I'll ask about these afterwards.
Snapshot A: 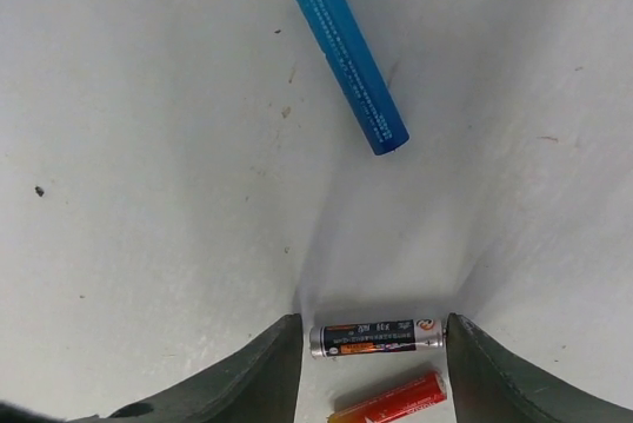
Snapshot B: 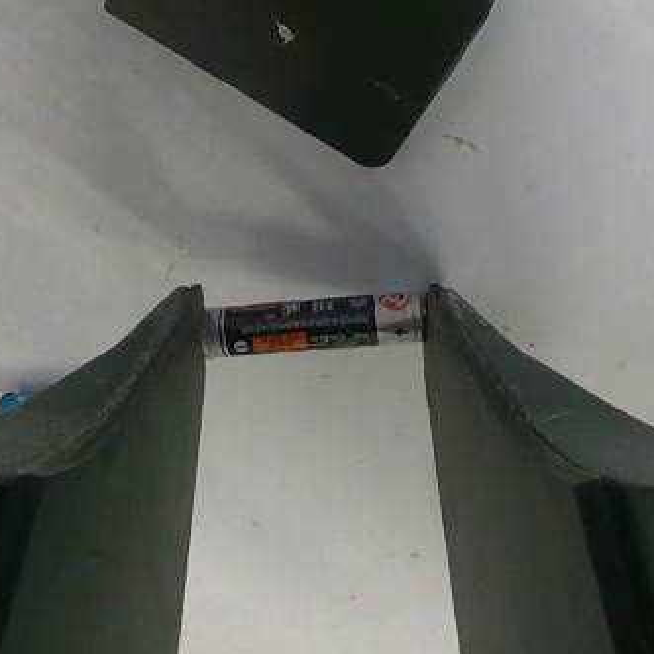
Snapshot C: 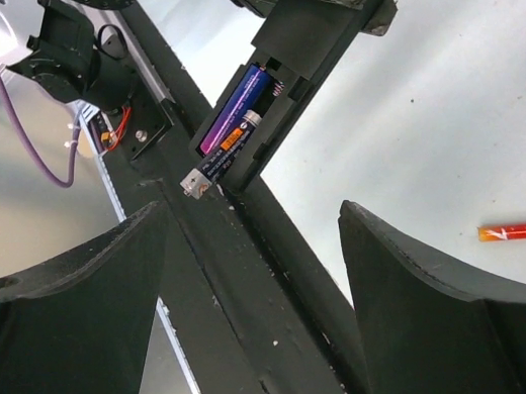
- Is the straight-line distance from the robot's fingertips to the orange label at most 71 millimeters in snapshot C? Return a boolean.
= true
